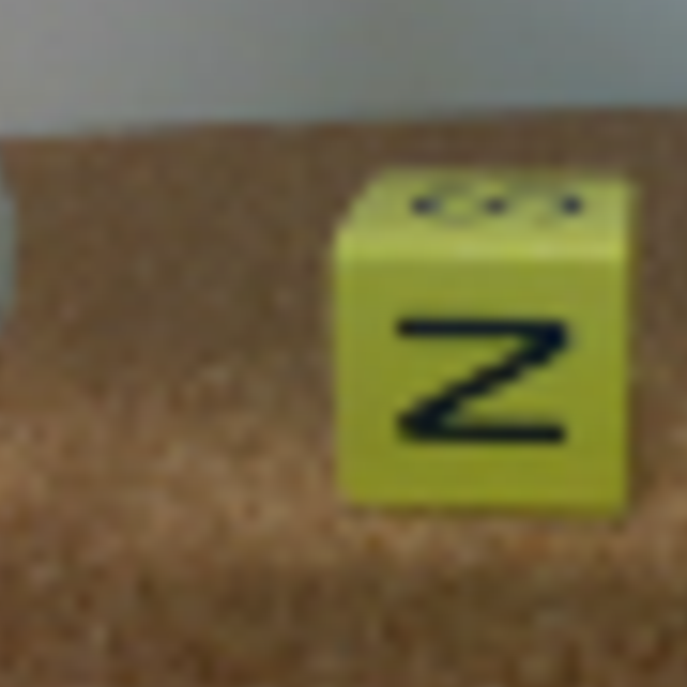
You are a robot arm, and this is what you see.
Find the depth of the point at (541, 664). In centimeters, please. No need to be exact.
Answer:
roughly 16 cm
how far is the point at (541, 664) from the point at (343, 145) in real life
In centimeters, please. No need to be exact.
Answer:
roughly 25 cm
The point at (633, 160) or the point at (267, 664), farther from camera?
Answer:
the point at (633, 160)
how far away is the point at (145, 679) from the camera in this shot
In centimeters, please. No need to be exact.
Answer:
roughly 16 cm
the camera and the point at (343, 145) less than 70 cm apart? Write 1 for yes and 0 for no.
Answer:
1
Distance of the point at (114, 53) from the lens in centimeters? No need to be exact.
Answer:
roughly 44 cm
